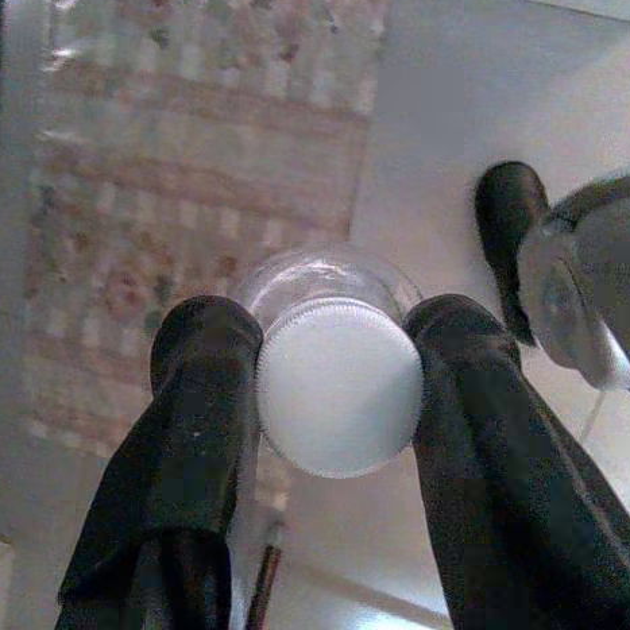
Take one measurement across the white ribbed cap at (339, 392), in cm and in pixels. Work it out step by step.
Physical size: about 3.0 cm
Edges: (339, 298), (339, 476)
Size in pixels = 476 - 298 = 178 px
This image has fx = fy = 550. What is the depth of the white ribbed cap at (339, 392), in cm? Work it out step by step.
Distance = focal length * physical size / size in pixels = 550 * 3.0 / 178 = 9.3 cm
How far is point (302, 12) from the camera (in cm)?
57.9
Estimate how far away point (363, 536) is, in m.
0.70
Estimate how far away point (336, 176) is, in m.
0.61
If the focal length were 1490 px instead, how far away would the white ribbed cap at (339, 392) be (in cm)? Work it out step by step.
Distance = focal length * physical size / size in pixels = 1490 * 3.0 / 178 = 25.1 cm
